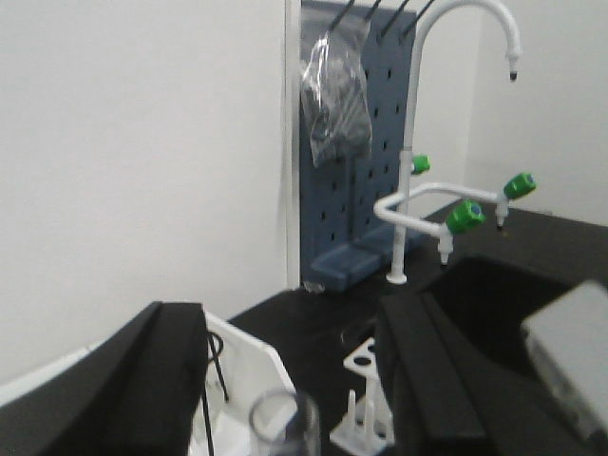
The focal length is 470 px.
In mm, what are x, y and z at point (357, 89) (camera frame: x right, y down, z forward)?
(116, -227, 896)

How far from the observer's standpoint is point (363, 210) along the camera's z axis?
1.083 meters

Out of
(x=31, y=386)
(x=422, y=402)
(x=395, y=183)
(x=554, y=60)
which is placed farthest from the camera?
(x=554, y=60)

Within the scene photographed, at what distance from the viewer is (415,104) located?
904mm

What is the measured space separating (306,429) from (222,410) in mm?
399

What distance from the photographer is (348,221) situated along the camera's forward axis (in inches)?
41.18

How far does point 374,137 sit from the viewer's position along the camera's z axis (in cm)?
105.2

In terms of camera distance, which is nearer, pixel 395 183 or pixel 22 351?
pixel 22 351

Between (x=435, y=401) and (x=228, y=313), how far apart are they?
82.8 centimetres

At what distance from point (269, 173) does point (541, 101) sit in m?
0.924

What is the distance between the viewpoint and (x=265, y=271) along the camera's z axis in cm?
93.0

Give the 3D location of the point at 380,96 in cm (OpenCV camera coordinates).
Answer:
(18.3, -24.6, 103.2)

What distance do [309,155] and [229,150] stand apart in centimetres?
16.8

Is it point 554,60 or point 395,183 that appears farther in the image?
point 554,60

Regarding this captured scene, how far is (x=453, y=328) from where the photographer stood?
101mm

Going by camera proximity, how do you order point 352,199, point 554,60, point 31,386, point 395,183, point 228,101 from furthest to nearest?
point 554,60, point 395,183, point 352,199, point 228,101, point 31,386

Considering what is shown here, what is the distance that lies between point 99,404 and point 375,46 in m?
0.996

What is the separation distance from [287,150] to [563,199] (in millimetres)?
942

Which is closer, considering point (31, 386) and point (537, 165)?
point (31, 386)

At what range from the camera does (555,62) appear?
1.314m

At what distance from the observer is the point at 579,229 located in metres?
1.301

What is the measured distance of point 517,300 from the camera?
107.7cm

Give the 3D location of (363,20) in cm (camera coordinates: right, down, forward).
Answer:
(12.8, -36.4, 91.2)
